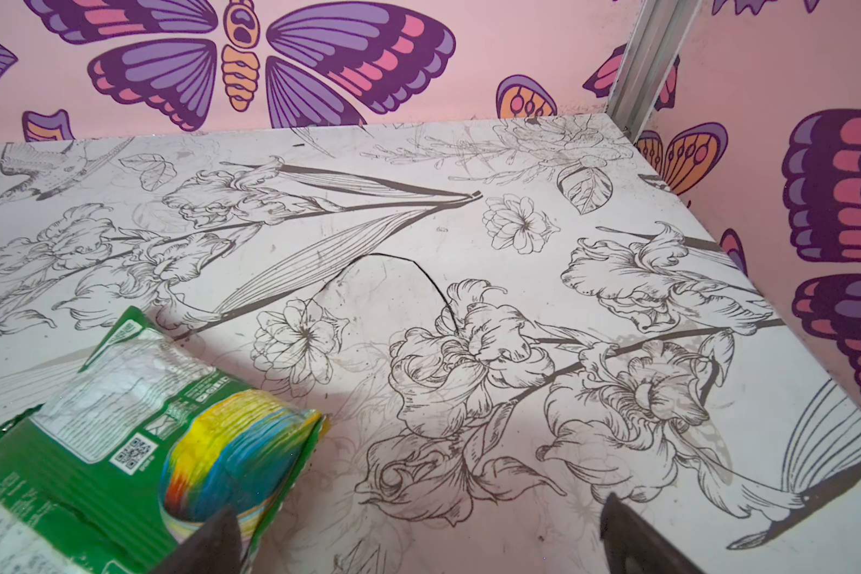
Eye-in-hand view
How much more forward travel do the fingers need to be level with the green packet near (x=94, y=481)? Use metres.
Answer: Approx. 0.034 m.
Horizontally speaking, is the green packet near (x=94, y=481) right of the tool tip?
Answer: No.
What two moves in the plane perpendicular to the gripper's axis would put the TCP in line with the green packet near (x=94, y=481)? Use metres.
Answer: 0.117 m left, then 0.023 m down.
